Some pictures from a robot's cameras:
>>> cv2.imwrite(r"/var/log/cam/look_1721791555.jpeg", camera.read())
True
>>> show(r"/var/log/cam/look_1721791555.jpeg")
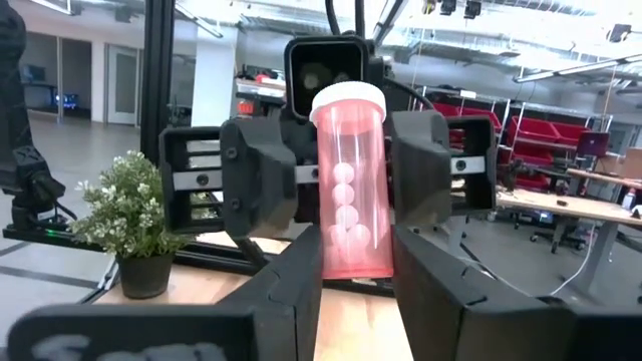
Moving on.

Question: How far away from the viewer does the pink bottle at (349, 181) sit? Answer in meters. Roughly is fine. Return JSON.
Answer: {"value_m": 0.1}

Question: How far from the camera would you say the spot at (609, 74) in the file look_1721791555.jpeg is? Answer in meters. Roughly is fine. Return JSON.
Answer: {"value_m": 4.4}

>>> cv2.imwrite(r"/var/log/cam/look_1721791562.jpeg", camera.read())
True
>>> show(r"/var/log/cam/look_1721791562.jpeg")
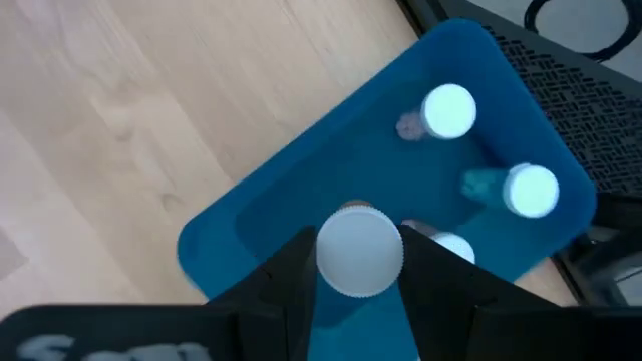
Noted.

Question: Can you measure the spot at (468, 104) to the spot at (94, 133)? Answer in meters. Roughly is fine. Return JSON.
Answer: {"value_m": 0.2}

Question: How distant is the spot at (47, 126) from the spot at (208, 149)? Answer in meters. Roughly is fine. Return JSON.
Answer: {"value_m": 0.1}

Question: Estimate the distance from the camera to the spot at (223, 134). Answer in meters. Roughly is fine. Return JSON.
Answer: {"value_m": 0.2}

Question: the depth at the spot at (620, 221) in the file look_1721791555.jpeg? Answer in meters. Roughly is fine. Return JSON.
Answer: {"value_m": 2.3}

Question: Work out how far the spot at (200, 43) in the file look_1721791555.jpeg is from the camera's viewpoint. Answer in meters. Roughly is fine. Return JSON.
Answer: {"value_m": 4.7}

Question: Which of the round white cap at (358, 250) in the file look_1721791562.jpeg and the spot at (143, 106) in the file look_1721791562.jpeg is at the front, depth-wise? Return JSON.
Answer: {"value": "round white cap at (358, 250) in the file look_1721791562.jpeg"}

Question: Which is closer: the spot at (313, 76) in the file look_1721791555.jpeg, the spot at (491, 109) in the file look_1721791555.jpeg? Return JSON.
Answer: {"value": "spot at (313, 76) in the file look_1721791555.jpeg"}

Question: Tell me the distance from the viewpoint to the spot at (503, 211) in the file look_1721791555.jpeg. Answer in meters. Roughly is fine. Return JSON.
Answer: {"value_m": 4.4}

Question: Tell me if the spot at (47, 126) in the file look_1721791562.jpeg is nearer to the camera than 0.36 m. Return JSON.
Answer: {"value": true}

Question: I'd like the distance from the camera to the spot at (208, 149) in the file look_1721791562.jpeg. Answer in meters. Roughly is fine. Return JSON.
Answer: {"value_m": 0.2}

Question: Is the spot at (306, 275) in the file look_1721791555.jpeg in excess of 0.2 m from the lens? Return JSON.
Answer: {"value": false}

